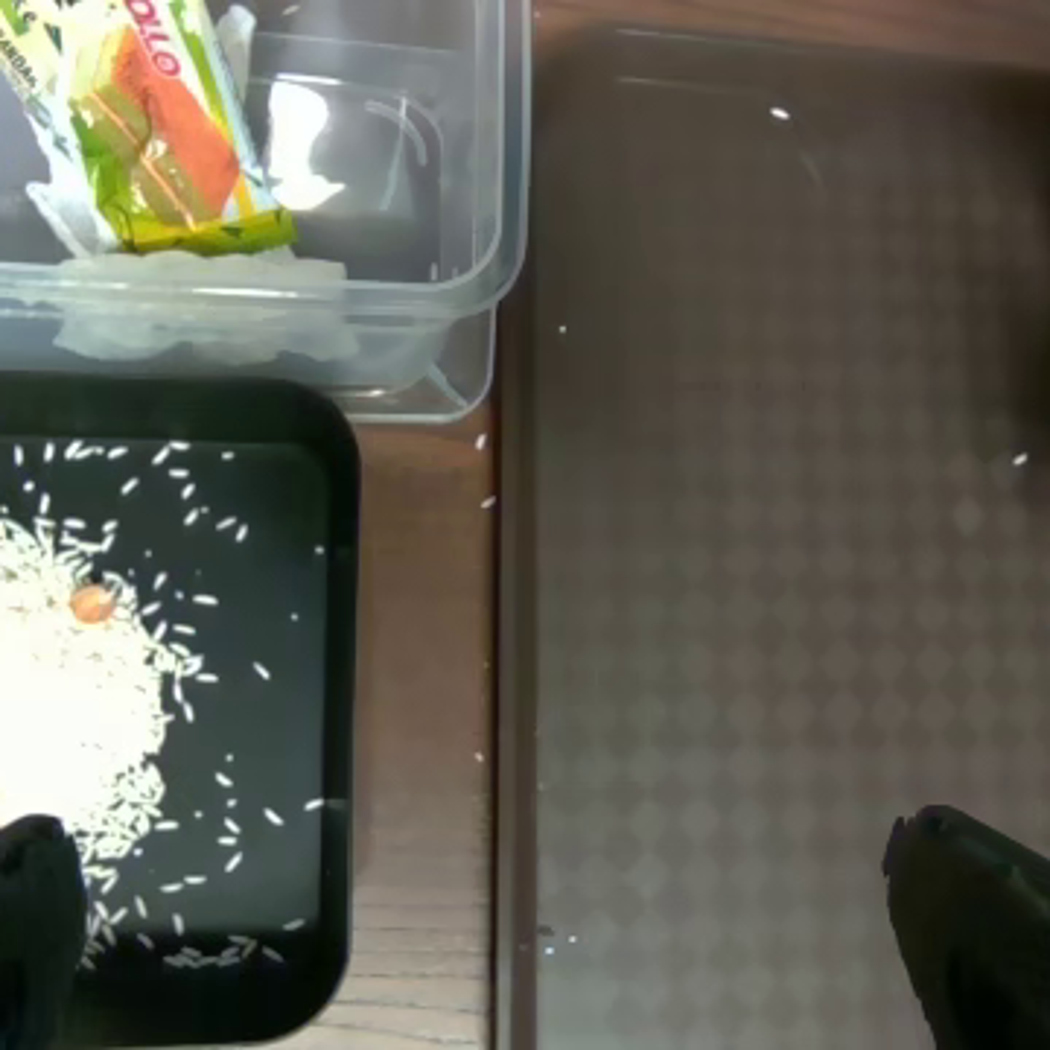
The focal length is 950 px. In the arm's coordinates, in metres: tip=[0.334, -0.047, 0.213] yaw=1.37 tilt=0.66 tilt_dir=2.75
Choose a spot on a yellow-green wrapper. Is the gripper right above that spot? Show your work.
Yellow-green wrapper: pixel (138, 118)
Where the gripper would land: (376, 755)
Offset right in the image ≈ -0.075 m
Offset up in the image ≈ 0.174 m
Image right, in the arm's axes = (cos(yaw), sin(yaw)) = (cos(1.37), sin(1.37)) = (0.199, 0.980)
Image up, in the arm's axes = (-sin(yaw), cos(yaw)) = (-0.980, 0.199)
Move = offset right · image right + offset up · image up = -0.075 · (0.199, 0.980) + 0.174 · (-0.980, 0.199) = (-0.185, -0.039) m
Goal = tip + move = (0.334, -0.047) + (-0.185, -0.039) = (0.149, -0.086) m
Length of the move = √((-0.185)² + (-0.039)²) = 0.189 m
Lined up (within 0.02 m)? 0.189 ≥ 0.02, so no
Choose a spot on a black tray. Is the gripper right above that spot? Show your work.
Black tray: pixel (269, 468)
Where the gripper would land: (376, 755)
Offset right in the image ≈ -0.040 m
Offset up in the image ≈ 0.094 m
Image right, in the arm's axes = (cos(yaw), sin(yaw)) = (cos(1.37), sin(1.37)) = (0.199, 0.980)
Image up, in the arm's axes = (-sin(yaw), cos(yaw)) = (-0.980, 0.199)
Move = offset right · image right + offset up · image up = -0.040 · (0.199, 0.980) + 0.094 · (-0.980, 0.199) = (-0.100, -0.020) m
Goal = tip + move = (0.334, -0.047) + (-0.100, -0.020) = (0.234, -0.067) m
Length of the move = √((-0.100)² + (-0.020)²) = 0.102 m
Lined up (within 0.02 m)? 0.102 ≥ 0.02, so no
